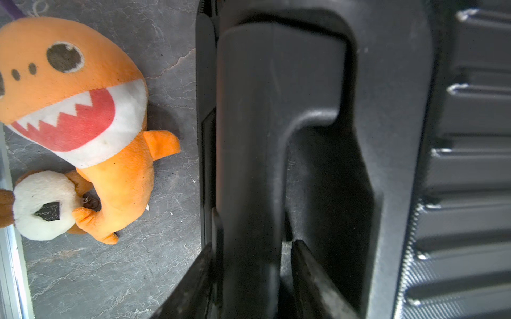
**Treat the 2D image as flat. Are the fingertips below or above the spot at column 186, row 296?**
The fingertips appear above the spot at column 186, row 296 in the 2D image.

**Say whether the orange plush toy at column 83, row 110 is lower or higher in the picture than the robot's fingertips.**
The orange plush toy at column 83, row 110 is higher in the picture.

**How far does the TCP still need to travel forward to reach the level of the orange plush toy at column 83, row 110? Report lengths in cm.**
Around 8.3 cm forward.

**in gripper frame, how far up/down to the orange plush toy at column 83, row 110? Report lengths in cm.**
Move the gripper 5.2 cm up.

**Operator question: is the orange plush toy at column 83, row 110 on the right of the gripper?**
No

